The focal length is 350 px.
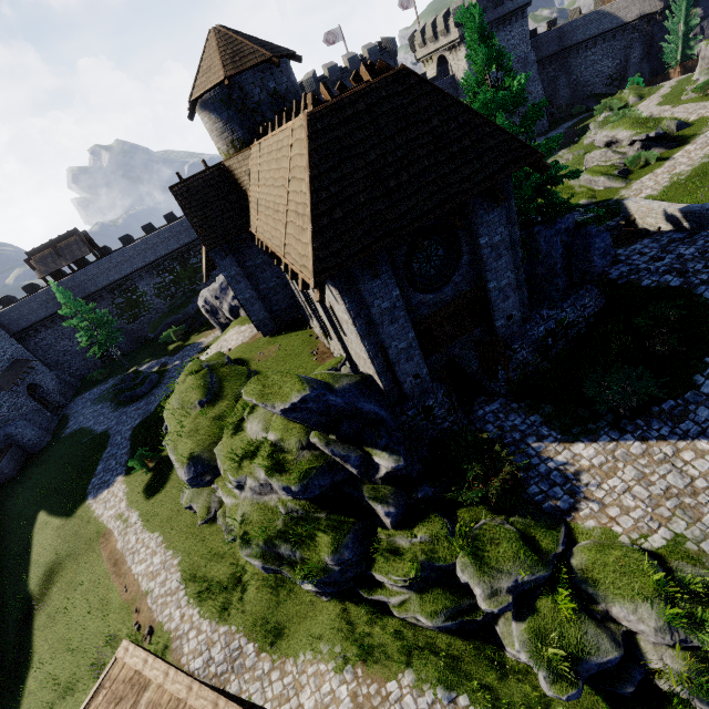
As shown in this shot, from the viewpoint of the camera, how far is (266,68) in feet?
54.9

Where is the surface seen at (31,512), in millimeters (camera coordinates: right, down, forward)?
(-22560, 11028, 24766)

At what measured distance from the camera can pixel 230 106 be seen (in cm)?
1703

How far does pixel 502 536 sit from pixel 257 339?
673 inches

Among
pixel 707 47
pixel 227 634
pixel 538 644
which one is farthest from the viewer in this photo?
pixel 707 47

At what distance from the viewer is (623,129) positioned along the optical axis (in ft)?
87.3

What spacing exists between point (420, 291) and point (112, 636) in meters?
19.9

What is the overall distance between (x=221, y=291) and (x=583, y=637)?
2720 cm

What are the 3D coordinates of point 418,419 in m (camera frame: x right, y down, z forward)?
(2.13, 2.17, 11.84)

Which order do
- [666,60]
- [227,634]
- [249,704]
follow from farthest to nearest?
[666,60] → [227,634] → [249,704]

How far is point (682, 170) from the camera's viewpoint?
70.1 feet

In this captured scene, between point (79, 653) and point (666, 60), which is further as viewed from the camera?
point (666, 60)

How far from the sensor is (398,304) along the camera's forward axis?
1007 centimetres

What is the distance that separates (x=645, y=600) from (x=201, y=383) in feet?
56.8

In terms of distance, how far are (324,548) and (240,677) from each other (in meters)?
6.03

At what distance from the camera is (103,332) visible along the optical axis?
37.5 m

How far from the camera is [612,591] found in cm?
845

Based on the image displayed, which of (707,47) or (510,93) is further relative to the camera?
(707,47)

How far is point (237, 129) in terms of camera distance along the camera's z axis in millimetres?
17562

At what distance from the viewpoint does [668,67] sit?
41750 millimetres

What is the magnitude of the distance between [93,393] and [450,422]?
3996cm

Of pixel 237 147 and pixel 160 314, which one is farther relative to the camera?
pixel 160 314

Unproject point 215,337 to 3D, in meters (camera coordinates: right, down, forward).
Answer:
(-14.40, -1.78, 36.72)
